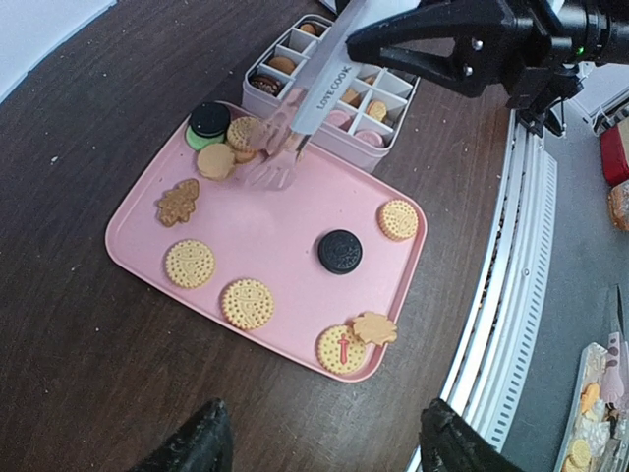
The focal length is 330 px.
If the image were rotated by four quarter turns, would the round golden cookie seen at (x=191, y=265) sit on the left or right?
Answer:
left
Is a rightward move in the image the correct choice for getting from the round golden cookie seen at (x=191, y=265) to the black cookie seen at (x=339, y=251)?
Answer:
yes
